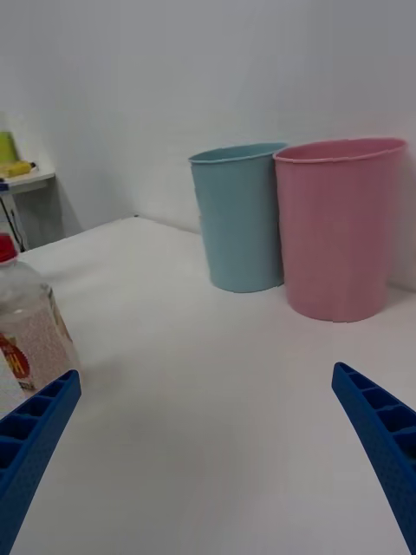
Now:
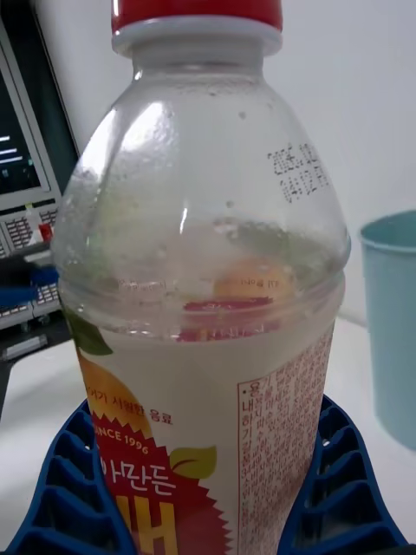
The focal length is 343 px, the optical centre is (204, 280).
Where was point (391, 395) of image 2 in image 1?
[210, 256]
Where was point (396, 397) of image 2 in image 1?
[212, 256]
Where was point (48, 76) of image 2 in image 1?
out of view
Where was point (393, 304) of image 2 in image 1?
[203, 195]
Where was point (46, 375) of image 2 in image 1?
out of view
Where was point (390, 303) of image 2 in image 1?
[201, 195]
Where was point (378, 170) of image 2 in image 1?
[215, 121]
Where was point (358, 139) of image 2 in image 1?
[202, 98]
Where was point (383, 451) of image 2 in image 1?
[207, 291]
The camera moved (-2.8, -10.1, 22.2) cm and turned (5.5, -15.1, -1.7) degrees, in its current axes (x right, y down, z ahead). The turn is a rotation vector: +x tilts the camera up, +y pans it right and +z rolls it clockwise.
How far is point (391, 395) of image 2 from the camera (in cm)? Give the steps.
Same point in image 1: (210, 256)
Lens distortion: small
Corrected for the turn = (210, 256) rotated by (-5.5, 15.1, 1.7) degrees = (303, 290)
Parallax in y = 290 − 395 = -105 px
Pixels from centre = 290 − 280 = 10 px
Depth = (focal length × move down − pixels from centre × move ahead) / parallax = (343 × (-10.1) − 10 × 22.2) / (-105) = (-3464.3 − 222) / (-105) = -3686.3 / (-105) = 35.1 cm
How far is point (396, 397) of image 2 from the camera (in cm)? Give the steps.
Same point in image 1: (212, 256)
Lens distortion: small
Corrected for the turn = (212, 256) rotated by (-5.5, 15.1, 1.7) degrees = (305, 290)
Parallax in y = 290 − 397 = -107 px
Pixels from centre = 290 − 280 = 10 px
Depth = (focal length × move down − pixels from centre × move ahead) / parallax = (343 × (-10.1) − 10 × 22.2) / (-107) = (-3464.3 − 222) / (-107) = -3686.3 / (-107) = 34.5 cm
